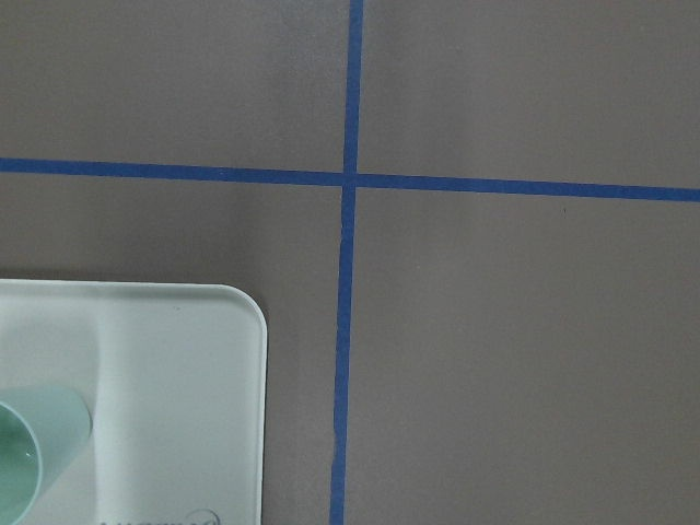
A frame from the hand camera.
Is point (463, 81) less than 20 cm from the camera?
no

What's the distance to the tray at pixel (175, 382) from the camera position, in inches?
14.0 in

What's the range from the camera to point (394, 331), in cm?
36.9 cm

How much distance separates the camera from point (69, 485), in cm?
35.2 cm

